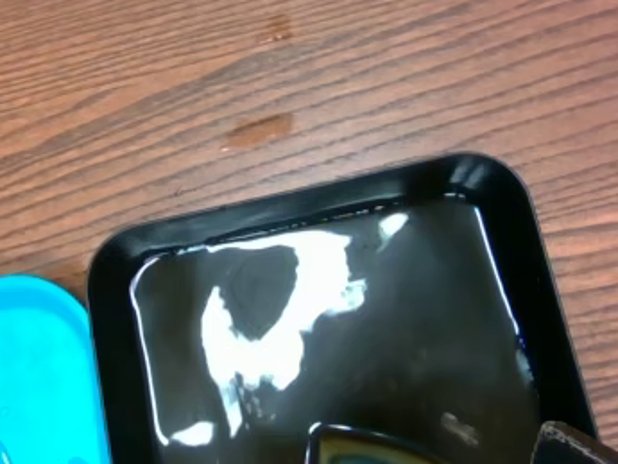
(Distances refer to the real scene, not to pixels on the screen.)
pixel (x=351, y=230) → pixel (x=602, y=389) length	12.7 cm
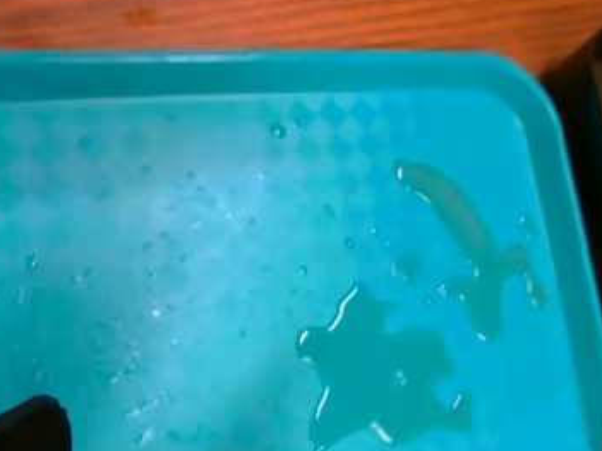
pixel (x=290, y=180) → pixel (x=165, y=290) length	7.8 cm
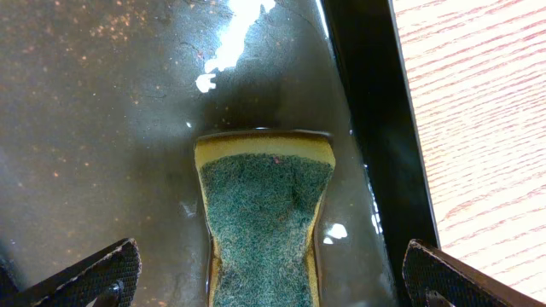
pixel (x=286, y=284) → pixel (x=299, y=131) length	6.2 cm
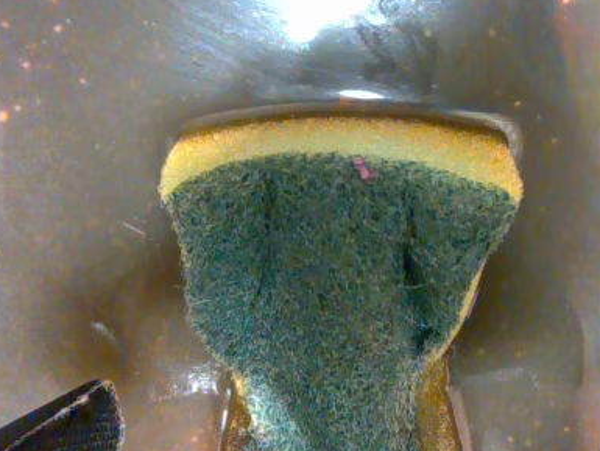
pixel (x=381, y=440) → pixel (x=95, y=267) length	6.2 cm
